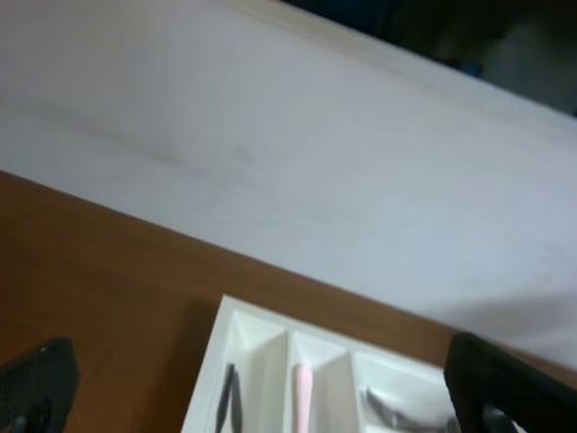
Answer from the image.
<question>Give the range difference of the white wall @ 241,144 relative to the point at 148,330. Report lengths in cm. It may not be in the frame, in which case answer "skip".</question>
<answer>My estimate is 13.7cm.</answer>
